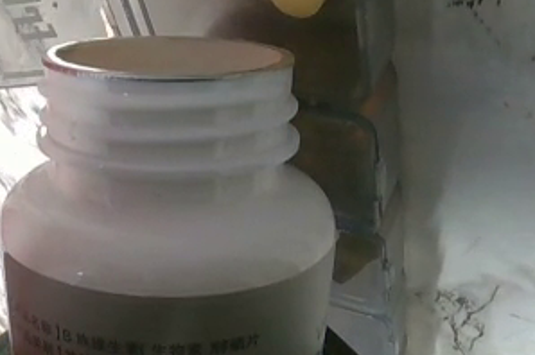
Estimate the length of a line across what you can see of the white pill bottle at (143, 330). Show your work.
Real size ≈ 4.5 cm
Edges: (11, 330), (324, 330)
Size in the image = 324 − 11 = 313 px
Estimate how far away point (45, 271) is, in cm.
9.1
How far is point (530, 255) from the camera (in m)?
0.146
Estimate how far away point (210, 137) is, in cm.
8.7
